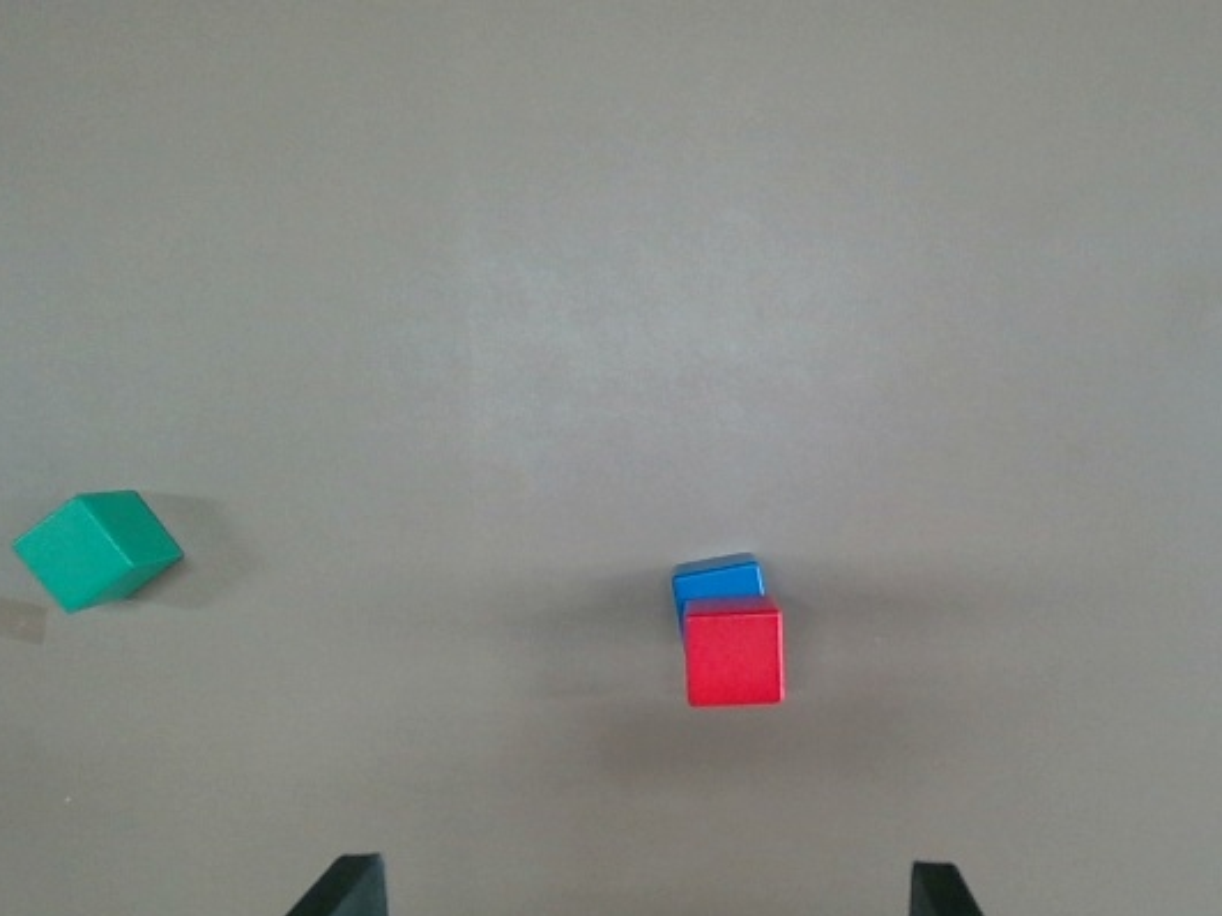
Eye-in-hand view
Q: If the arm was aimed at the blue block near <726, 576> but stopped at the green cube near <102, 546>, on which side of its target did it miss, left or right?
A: left
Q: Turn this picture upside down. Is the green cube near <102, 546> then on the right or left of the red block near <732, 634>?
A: right
